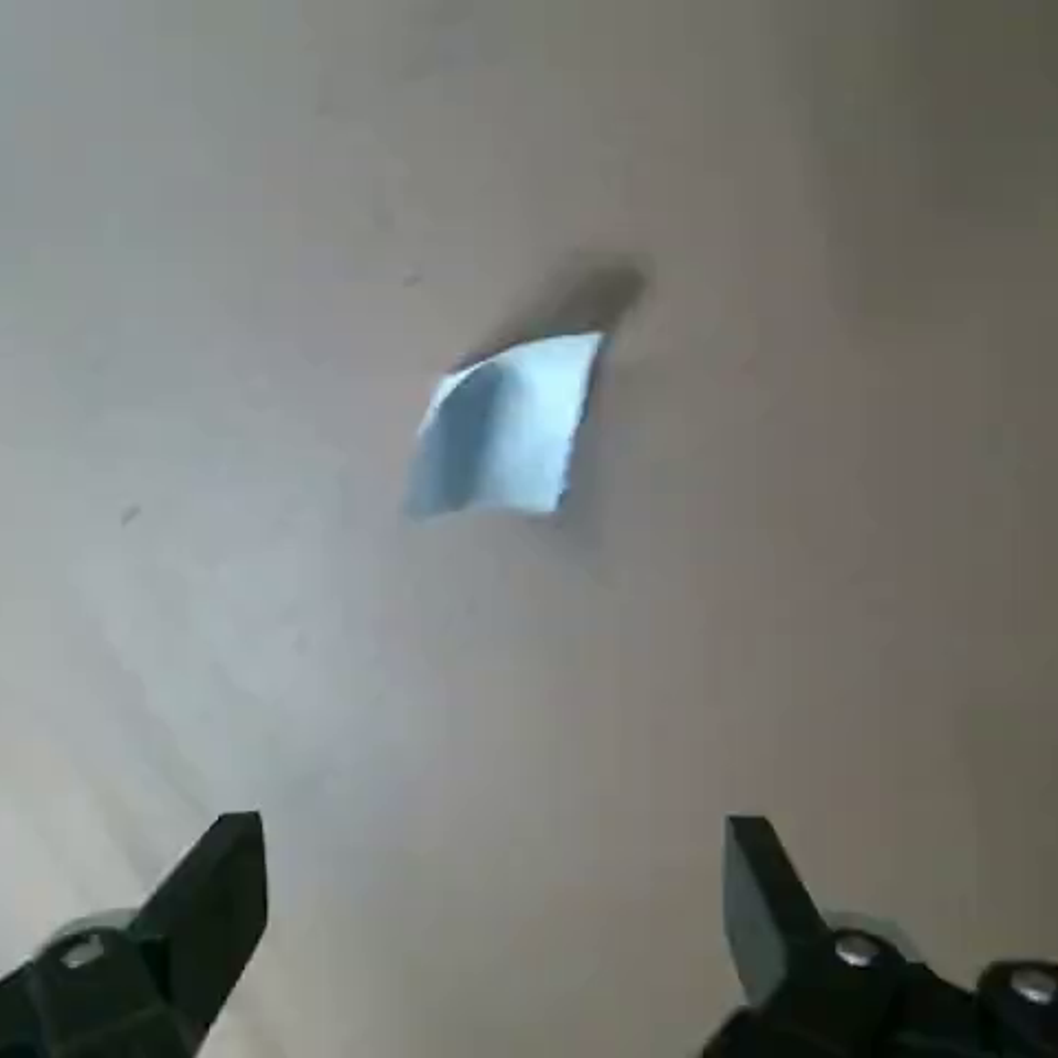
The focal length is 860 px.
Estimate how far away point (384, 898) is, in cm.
37.7
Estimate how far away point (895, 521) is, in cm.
27.8
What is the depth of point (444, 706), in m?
0.333
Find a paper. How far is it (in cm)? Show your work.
Location: (497, 430)
Opposite edges: (430, 404), (573, 439)
Size in pixels = sqrt((573 - 430)^2 + (439 - 404)^2) = 147 px
Actual size: about 4.8 cm
Distance from the camera = focal length * actual size / size in pixels = 860 * 4.8 / 147 = 28.1 cm
